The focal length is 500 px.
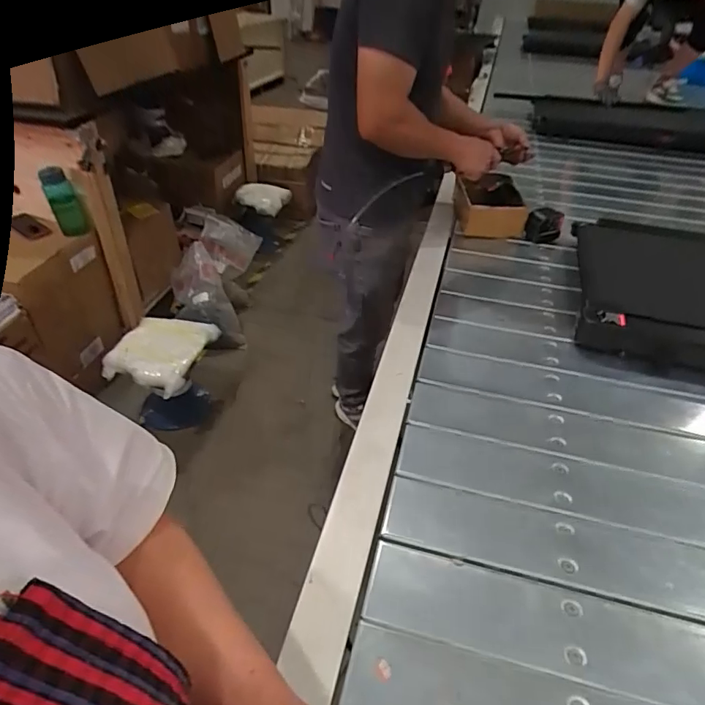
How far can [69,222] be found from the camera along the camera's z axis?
64.26 inches

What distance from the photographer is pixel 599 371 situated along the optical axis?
913 mm

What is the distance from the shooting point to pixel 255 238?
7.388 feet

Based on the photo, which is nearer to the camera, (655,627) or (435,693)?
(435,693)

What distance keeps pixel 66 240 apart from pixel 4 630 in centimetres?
175.8

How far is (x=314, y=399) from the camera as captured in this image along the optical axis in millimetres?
1874

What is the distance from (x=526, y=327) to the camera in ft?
3.291

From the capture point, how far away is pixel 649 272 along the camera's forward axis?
120.1cm

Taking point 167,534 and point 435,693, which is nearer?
point 167,534

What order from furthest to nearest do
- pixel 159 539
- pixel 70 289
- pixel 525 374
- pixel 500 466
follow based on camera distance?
pixel 70 289
pixel 525 374
pixel 500 466
pixel 159 539

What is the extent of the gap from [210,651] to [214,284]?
182.5 centimetres

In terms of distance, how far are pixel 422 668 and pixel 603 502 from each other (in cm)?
34.0

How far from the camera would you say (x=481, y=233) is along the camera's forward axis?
1.337 m

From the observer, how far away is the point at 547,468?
0.719 meters

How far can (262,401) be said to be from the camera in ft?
6.437

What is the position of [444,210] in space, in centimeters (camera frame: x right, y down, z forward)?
(26.9, -41.6, 145.1)

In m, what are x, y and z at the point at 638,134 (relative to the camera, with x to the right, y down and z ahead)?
(1.316, -1.003, 2.284)

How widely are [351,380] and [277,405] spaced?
0.459 meters

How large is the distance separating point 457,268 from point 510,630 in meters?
0.827

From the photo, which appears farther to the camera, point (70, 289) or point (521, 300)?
point (70, 289)

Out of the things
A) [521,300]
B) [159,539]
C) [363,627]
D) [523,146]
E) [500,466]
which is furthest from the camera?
[523,146]

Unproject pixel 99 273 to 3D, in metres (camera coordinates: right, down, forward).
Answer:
(-0.892, -0.277, 1.745)

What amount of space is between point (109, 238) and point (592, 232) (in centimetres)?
150.1
